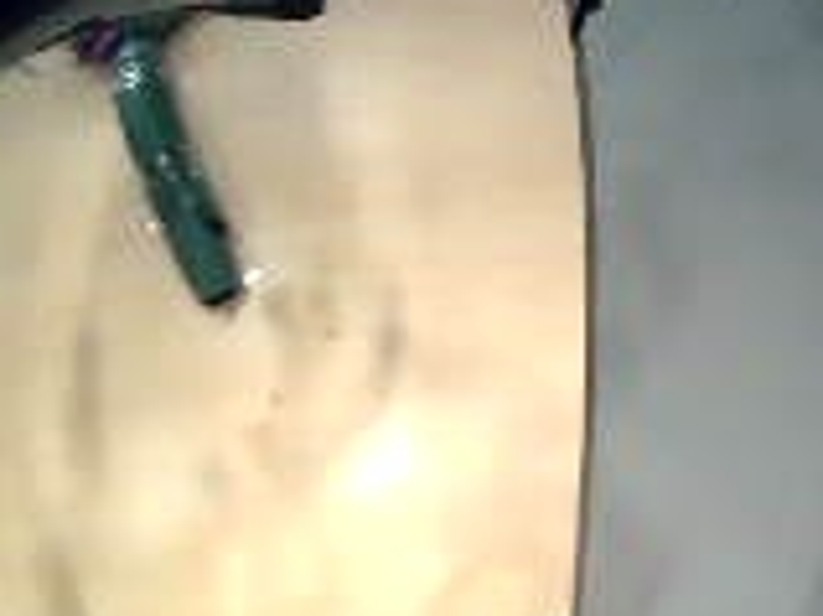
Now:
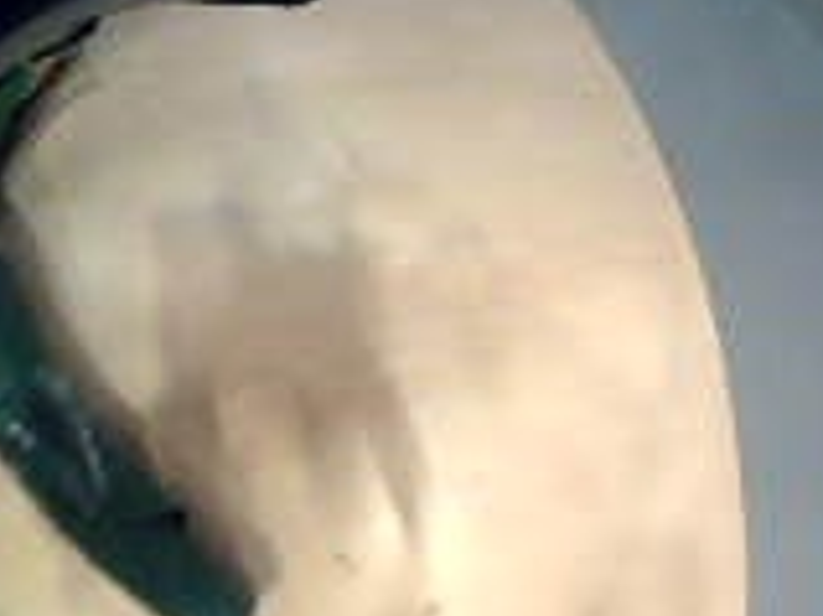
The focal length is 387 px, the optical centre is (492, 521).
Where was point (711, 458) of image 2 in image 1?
[551, 324]
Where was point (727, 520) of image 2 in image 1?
[559, 375]
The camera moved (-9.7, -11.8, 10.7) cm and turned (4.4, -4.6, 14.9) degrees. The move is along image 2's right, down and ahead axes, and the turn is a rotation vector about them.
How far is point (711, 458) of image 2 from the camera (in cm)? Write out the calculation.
Match in image 1: (551, 324)
Lens distortion: too large to triangulate
Depth by eye ≈ 21.0 cm
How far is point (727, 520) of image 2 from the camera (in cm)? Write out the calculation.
Match in image 1: (559, 375)
Lens distortion: too large to triangulate
Depth by eye ≈ 22.6 cm
